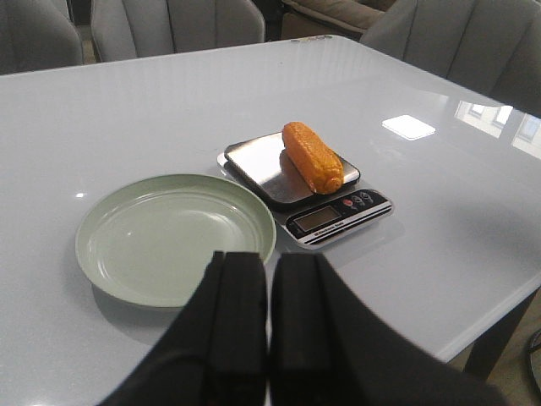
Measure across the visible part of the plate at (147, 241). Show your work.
Real size: about 19.3 cm
Edge pixels: (89, 279), (253, 193)
Apparent size = sqrt((253 - 89)^2 + (279 - 193)^2) = 185 px
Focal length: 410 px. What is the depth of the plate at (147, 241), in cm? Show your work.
Distance = focal length * real size / apparent size = 410 * 19.3 / 185 = 42.8 cm
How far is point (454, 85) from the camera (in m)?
0.912
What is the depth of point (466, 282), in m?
0.442
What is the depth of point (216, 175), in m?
0.558
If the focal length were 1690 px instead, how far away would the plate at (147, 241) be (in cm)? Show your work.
Distance = focal length * real size / apparent size = 1690 * 19.3 / 185 = 176.3 cm
